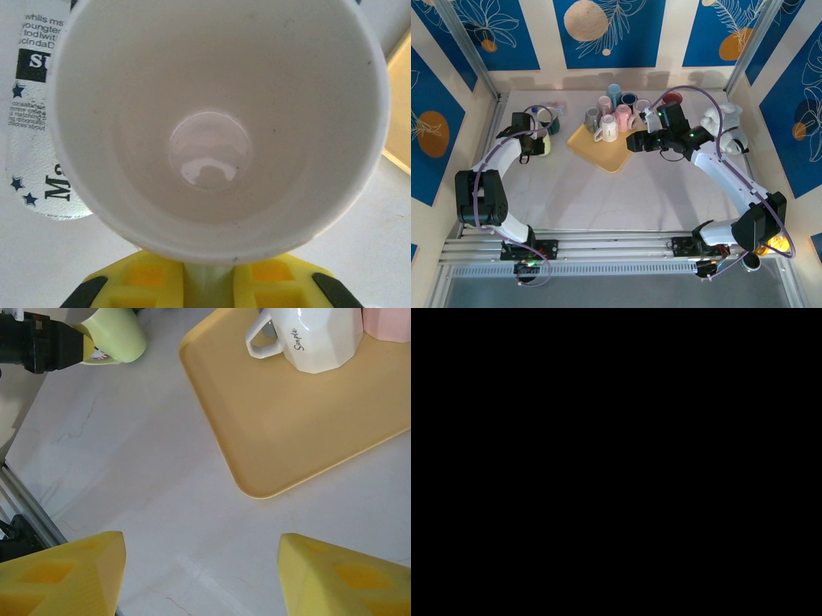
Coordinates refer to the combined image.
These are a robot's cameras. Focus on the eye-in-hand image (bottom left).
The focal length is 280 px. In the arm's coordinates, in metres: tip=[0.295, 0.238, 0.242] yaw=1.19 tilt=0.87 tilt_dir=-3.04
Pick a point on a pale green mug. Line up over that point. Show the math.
Pale green mug: pixel (113, 327)
Going straight down, the gripper lands at: (307, 531)
Offset right in the picture ~ -0.219 m
Offset up in the picture ~ 0.270 m
Picture right, in the arm's axes = (cos(yaw), sin(yaw)) = (cos(1.19), sin(1.19)) = (0.372, 0.928)
Picture up, in the arm's axes = (-sin(yaw), cos(yaw)) = (-0.928, 0.372)
Move = offset right * picture right + offset up * picture up = -0.219 * (0.372, 0.928) + 0.270 * (-0.928, 0.372) = (-0.332, -0.103) m
Goal = tip + move = (0.295, 0.238) + (-0.332, -0.103) = (-0.037, 0.135) m
Distance to move = sqrt((-0.332)**2 + (-0.103)**2) = 0.348 m
Lined up already (within 0.02 m)? 0.348 >= 0.02, so no
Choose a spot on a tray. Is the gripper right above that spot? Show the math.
Tray: pixel (292, 431)
Going straight down, the gripper lands at: (307, 531)
Offset right in the picture ~ -0.007 m
Offset up in the picture ~ 0.108 m
Picture right, in the arm's axes = (cos(yaw), sin(yaw)) = (cos(1.19), sin(1.19)) = (0.372, 0.928)
Picture up, in the arm's axes = (-sin(yaw), cos(yaw)) = (-0.928, 0.372)
Move = offset right * picture right + offset up * picture up = -0.007 * (0.372, 0.928) + 0.108 * (-0.928, 0.372) = (-0.103, 0.034) m
Goal = tip + move = (0.295, 0.238) + (-0.103, 0.034) = (0.192, 0.272) m
Distance to move = sqrt((-0.103)**2 + 0.034**2) = 0.108 m
Lined up (within 0.02 m)? 0.108 >= 0.02, so no
